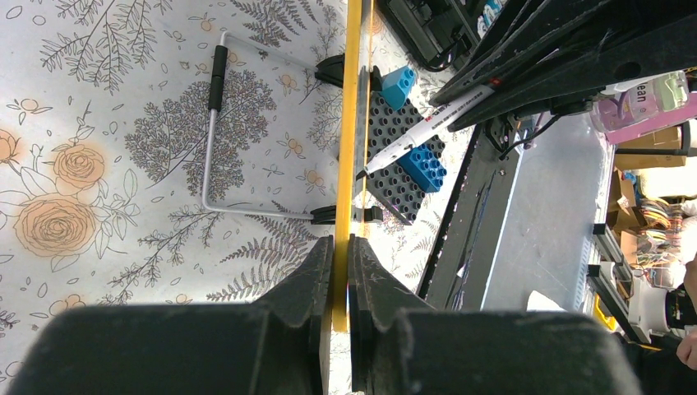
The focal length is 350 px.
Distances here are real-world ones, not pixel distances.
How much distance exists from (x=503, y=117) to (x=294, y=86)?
38.8 cm

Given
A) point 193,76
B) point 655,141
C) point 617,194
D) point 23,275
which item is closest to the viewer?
point 23,275

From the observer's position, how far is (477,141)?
539 mm

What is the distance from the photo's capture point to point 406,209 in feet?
1.361

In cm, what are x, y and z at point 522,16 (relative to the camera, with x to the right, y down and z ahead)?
(8.2, -8.9, 16.8)

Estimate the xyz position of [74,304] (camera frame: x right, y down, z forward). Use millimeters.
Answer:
(-177, 67, 224)

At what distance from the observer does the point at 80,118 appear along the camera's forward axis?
232 mm

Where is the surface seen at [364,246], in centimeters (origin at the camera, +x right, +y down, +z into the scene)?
(0.5, 1.6, 12.8)

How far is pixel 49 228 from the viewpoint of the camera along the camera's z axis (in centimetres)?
21.9

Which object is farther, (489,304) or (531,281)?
(531,281)

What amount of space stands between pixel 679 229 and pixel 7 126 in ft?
12.173

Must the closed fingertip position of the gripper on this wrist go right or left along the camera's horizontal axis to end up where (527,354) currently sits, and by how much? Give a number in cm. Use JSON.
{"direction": "right", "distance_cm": 1.8}

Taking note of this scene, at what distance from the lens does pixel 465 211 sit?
50.8 cm

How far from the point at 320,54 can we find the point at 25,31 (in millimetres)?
228

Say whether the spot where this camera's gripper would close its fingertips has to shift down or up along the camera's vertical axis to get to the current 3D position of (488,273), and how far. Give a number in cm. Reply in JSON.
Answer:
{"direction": "down", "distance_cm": 9.1}

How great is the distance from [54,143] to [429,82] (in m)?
0.406

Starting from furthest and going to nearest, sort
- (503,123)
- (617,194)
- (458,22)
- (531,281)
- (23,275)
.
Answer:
(617,194)
(531,281)
(503,123)
(458,22)
(23,275)

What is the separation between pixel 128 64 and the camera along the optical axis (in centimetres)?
25.2

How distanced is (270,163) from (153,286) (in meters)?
0.136

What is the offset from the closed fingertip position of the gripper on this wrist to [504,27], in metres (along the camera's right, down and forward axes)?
(0.084, -0.111, 0.036)

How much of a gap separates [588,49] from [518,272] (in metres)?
0.519

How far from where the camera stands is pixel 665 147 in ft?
5.410

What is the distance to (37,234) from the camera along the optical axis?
216 mm

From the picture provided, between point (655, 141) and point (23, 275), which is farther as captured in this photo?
point (655, 141)

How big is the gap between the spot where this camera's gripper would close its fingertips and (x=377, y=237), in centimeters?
25.1

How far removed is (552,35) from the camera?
14.4 centimetres
